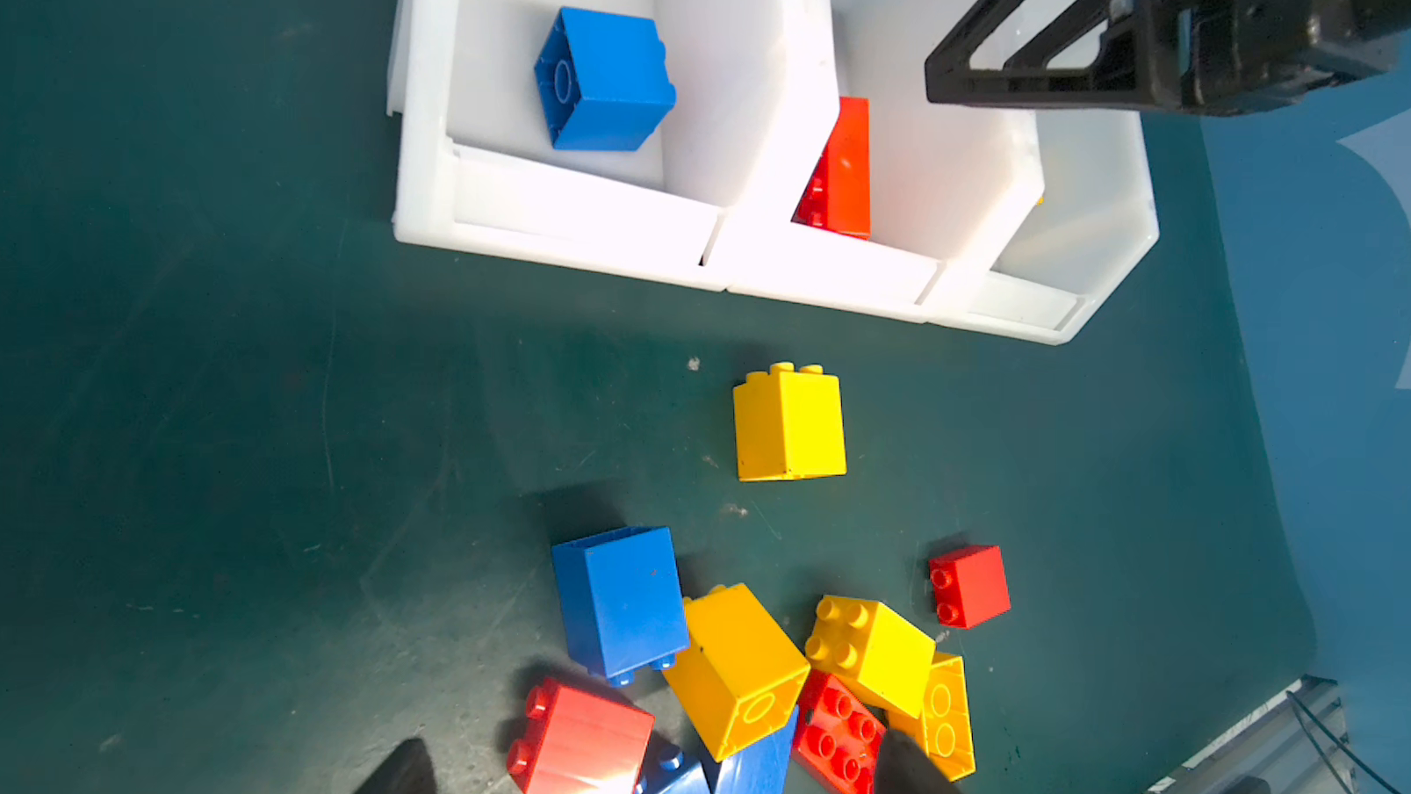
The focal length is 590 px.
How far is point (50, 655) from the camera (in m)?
0.145
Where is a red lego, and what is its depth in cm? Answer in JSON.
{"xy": [578, 755], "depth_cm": 19.0}
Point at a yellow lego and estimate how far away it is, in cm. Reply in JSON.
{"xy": [736, 679], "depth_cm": 19.0}
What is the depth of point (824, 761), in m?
0.234
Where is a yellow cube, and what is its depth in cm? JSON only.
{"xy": [865, 642], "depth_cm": 23.8}
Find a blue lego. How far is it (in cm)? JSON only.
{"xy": [607, 93], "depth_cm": 20.8}
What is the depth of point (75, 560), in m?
0.150
